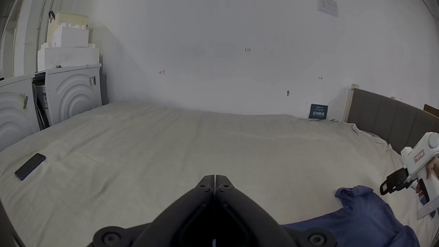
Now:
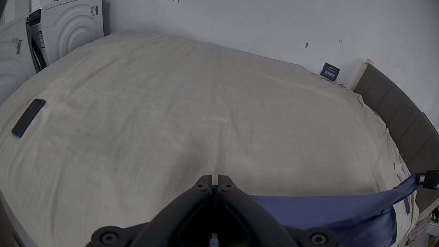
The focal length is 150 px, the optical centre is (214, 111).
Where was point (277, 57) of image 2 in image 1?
[262, 112]
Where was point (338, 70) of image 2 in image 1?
[326, 107]
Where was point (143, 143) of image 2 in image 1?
[117, 202]
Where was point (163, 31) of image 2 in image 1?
[153, 101]
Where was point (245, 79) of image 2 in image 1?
[222, 141]
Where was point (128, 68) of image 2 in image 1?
[115, 138]
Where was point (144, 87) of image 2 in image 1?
[126, 155]
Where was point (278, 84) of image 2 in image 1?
[256, 141]
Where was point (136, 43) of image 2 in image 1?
[127, 114]
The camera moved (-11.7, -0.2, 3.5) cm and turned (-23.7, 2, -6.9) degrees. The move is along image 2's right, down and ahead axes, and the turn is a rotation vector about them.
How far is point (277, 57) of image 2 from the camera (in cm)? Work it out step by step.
Same point in image 1: (262, 112)
Lens distortion: too large to triangulate
Depth by eye ≈ 101.7 cm
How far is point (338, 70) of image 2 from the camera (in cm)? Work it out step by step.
Same point in image 1: (326, 107)
Lens distortion: too large to triangulate
Depth by eye ≈ 95.6 cm
